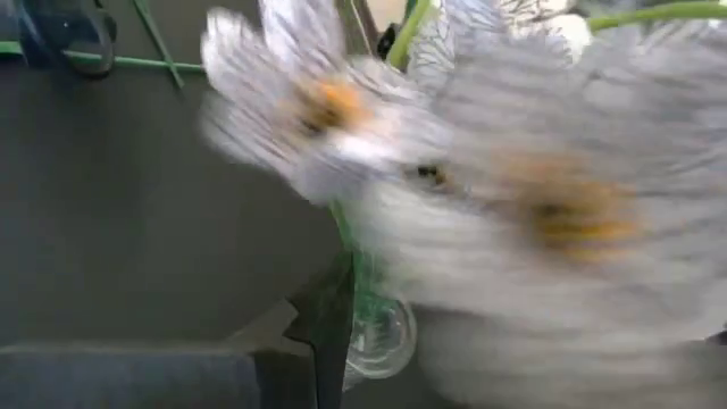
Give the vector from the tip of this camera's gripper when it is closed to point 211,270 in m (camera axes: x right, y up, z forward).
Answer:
(-0.137, -0.033, 0.192)

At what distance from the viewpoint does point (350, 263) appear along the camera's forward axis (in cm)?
9.6

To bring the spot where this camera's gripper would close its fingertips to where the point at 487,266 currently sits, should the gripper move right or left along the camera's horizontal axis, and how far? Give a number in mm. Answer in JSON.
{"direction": "right", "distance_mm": 24}

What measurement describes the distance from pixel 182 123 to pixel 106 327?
0.600 feet

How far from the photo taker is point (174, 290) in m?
0.28

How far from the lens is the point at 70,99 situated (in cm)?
30.7

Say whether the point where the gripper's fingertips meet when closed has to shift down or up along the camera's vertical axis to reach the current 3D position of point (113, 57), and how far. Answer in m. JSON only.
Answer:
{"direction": "up", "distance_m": 0.157}

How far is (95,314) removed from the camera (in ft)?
0.85

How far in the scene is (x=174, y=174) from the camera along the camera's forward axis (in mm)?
319

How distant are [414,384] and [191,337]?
7.64 inches

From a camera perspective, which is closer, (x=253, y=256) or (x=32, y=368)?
(x=32, y=368)

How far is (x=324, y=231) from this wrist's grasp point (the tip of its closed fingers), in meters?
0.25

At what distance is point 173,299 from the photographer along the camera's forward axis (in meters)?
0.28

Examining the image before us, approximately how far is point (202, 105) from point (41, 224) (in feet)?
0.54

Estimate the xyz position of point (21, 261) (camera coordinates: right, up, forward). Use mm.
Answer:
(-239, -38, 253)

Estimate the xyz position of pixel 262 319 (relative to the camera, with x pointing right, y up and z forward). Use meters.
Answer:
(-0.019, -0.020, 0.067)

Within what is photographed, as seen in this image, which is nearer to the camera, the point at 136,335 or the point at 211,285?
the point at 136,335

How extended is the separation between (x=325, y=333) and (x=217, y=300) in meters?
0.26

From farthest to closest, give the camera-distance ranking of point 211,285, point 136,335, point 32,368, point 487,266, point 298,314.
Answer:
point 211,285, point 136,335, point 487,266, point 298,314, point 32,368

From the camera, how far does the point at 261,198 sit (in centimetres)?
34.4

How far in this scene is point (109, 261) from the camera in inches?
10.79

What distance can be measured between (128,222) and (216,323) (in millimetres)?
106

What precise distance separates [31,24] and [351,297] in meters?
0.28

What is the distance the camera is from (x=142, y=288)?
0.28m

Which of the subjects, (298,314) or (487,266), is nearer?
(298,314)

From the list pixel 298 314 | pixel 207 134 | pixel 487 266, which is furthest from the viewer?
pixel 207 134

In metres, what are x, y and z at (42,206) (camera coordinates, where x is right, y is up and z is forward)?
(-0.240, 0.001, 0.270)
